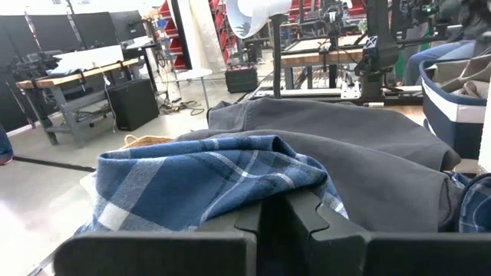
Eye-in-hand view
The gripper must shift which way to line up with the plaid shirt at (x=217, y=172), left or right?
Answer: left
